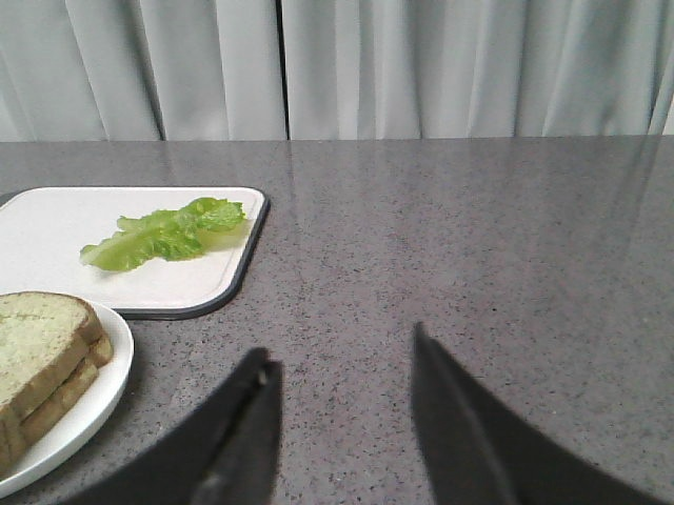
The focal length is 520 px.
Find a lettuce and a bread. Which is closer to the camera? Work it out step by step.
Lettuce: at (163, 234), depth ≈ 51.0 cm
Bread: at (37, 336), depth ≈ 35.2 cm
Compare the depths: 35.2 < 51.0
Answer: bread
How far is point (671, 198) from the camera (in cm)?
58.9
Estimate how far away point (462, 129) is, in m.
0.782
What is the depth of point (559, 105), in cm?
74.8
